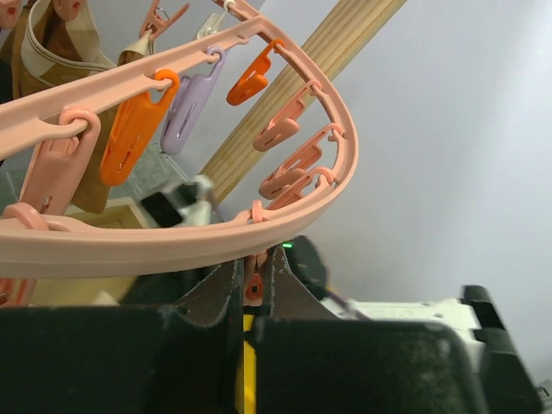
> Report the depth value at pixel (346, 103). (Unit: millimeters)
It's roughly 679 mm from the lens.
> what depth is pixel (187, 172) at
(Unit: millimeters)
Looks like 857 mm.
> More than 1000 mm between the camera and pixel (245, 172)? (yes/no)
No.
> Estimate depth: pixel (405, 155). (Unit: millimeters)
Pixel (405, 155) sits about 667 mm away.
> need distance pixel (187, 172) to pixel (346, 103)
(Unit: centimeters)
About 42.4 cm.
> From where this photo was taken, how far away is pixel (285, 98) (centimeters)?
Depth: 39.0 cm.
